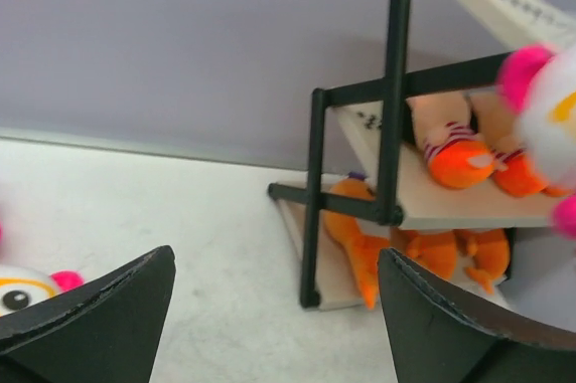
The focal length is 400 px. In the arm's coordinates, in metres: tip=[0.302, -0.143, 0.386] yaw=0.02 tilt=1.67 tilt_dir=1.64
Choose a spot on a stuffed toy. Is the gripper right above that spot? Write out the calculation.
Stuffed toy: at (560, 91)
Where the gripper would land: below the image
Error right in the image ≈ 0.138 m
Error up in the image ≈ 0.112 m
Image right, in the arm's axes = (cos(yaw), sin(yaw)) = (cos(0.02), sin(0.02)) = (1.000, 0.020)
Image up, in the arm's axes = (-sin(yaw), cos(yaw)) = (-0.020, 1.000)
Move = error right · image right + error up · image up = 0.138 · (1.000, 0.020) + 0.112 · (-0.020, 1.000) = (0.136, 0.115) m
Target = tip + move = (0.302, -0.143) + (0.136, 0.115) = (0.438, -0.028) m
Distance to move = √(0.136² + 0.115²) = 0.178 m
Lined up (within 0.02 m)? 0.178 ≥ 0.02, so no
